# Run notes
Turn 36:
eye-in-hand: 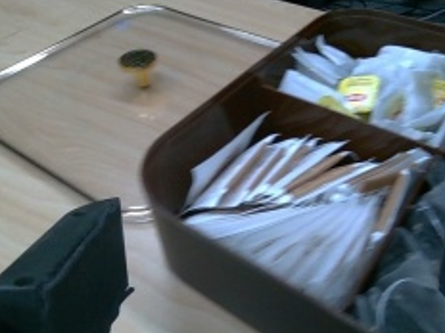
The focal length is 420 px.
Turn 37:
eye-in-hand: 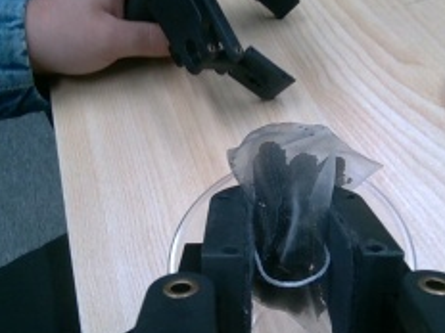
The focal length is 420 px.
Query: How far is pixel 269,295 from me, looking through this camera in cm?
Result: It's about 9.8 centimetres away.
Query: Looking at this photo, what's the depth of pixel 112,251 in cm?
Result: It's roughly 23.3 centimetres from the lens.
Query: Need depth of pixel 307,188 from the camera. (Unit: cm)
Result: 9.8 centimetres, roughly.
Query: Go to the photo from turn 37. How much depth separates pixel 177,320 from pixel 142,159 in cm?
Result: It's 20.9 centimetres deeper.
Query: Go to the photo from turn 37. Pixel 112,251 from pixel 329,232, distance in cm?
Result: Roughly 16.7 centimetres in a straight line.
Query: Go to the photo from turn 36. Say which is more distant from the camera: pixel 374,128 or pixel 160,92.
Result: Pixel 160,92, by depth.
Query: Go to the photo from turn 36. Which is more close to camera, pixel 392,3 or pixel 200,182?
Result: pixel 200,182
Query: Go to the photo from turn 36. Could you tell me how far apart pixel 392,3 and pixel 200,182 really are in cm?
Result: 201.4 centimetres or so.
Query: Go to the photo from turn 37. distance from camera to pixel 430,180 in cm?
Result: Around 23.2 centimetres.
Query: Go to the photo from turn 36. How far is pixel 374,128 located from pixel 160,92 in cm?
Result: They're about 20.1 centimetres apart.
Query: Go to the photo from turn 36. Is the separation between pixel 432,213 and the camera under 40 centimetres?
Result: yes
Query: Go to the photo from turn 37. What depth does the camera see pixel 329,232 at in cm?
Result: Approximately 9.3 centimetres.
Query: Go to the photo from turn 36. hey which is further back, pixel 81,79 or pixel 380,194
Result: The more distant is pixel 81,79.
